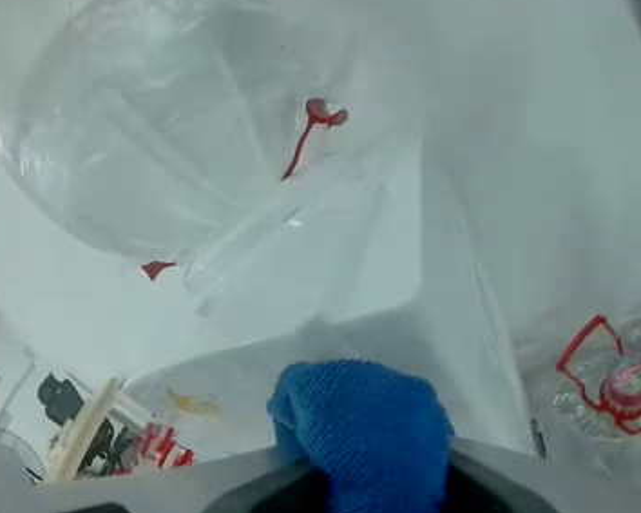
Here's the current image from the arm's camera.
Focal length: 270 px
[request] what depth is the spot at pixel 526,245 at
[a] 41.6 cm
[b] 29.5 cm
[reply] b
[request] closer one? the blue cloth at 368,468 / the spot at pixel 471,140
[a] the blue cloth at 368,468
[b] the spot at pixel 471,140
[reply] a
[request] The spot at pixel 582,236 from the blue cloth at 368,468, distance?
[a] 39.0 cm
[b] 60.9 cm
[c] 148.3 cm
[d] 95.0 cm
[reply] a
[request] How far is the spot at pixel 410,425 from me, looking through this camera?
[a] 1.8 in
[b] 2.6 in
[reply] b
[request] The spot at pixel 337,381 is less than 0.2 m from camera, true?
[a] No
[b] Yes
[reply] b
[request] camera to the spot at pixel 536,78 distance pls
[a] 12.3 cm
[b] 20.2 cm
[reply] b
